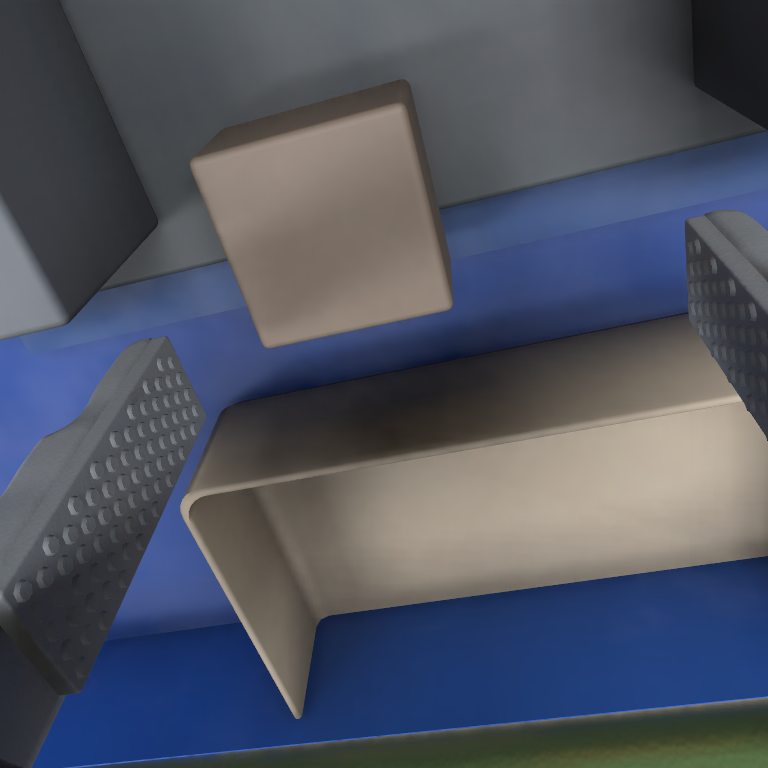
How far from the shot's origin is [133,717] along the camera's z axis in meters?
0.29

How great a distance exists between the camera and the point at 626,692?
0.798ft

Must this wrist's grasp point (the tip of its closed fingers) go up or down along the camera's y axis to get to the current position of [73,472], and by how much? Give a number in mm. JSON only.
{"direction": "down", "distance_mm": 26}

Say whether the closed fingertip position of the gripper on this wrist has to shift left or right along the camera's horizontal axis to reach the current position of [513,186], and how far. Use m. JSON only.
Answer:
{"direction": "right", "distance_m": 0.026}

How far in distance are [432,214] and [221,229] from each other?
0.160ft

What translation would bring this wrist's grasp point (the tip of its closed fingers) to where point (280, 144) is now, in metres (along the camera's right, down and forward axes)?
(-0.030, -0.040, 0.007)

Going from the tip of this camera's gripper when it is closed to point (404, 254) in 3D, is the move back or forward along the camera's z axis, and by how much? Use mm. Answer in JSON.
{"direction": "forward", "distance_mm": 19}

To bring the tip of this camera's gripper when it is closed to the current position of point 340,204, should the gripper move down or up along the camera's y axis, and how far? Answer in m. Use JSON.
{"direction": "up", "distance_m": 0.029}

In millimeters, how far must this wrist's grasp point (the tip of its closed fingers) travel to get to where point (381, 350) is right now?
92

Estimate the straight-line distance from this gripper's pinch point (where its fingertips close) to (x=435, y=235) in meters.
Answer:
0.03

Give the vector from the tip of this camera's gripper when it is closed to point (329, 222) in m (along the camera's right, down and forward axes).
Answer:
(-0.020, -0.025, 0.016)

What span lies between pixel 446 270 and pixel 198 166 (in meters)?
0.06

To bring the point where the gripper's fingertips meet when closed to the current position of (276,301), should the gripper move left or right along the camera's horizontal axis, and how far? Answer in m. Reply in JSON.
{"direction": "left", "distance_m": 0.034}

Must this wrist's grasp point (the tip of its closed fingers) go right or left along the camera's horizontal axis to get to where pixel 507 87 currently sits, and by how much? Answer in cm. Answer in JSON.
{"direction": "right", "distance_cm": 2.2}

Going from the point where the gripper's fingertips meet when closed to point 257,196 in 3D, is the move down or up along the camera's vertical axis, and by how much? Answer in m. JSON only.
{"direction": "up", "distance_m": 0.031}

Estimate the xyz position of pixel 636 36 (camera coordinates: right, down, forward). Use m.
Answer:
(0.059, -0.081, 0.164)

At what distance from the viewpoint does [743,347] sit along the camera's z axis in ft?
0.36

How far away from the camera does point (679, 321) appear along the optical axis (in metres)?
0.22

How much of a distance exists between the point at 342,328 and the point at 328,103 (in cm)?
5.4

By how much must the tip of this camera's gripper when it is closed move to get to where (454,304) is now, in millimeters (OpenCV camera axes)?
(15, -14, 80)
